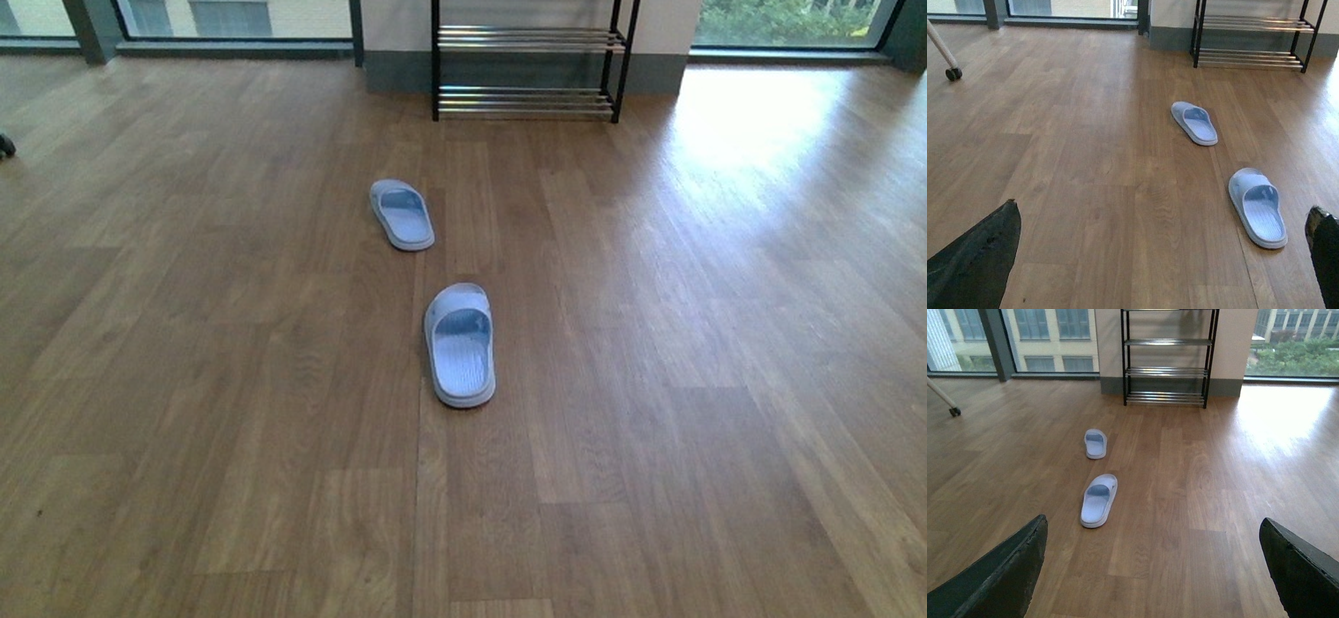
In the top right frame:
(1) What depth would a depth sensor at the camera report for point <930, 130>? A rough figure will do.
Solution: It's roughly 109cm from the lens.
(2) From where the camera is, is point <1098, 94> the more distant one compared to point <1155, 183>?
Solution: yes
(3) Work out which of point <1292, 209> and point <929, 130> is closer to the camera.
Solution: point <1292, 209>
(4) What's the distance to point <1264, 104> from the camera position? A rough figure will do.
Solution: Roughly 128cm.
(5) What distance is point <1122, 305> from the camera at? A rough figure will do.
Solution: Point <1122, 305> sits about 63cm away.
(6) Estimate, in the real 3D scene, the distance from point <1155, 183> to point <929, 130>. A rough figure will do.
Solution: roughly 74cm
